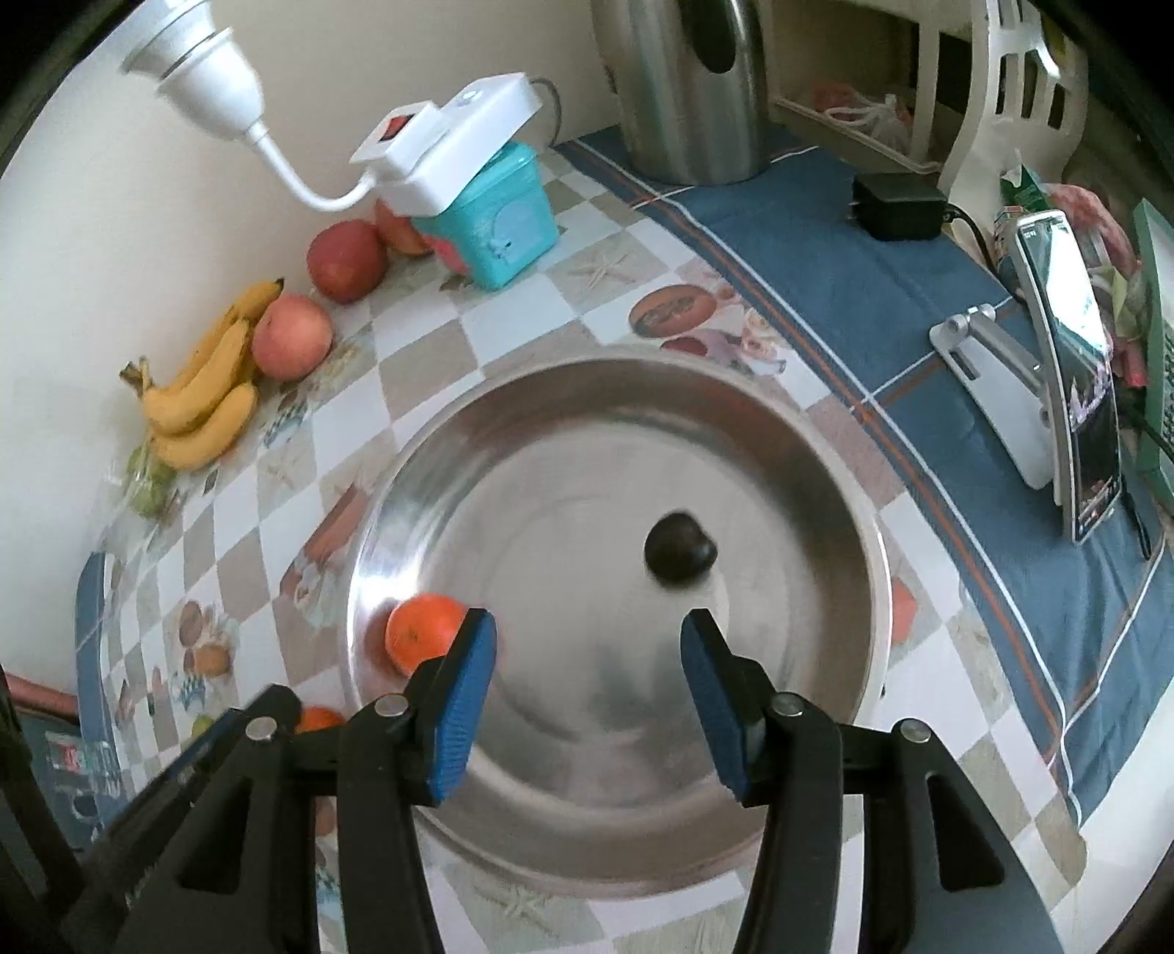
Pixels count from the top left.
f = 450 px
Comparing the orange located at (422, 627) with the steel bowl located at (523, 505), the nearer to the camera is the orange.
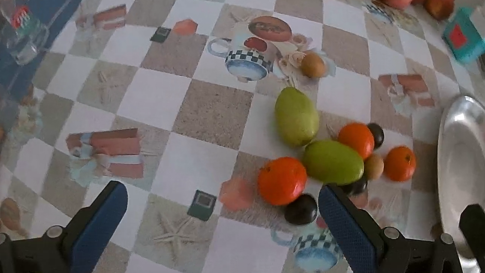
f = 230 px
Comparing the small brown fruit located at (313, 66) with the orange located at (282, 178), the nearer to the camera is the orange.
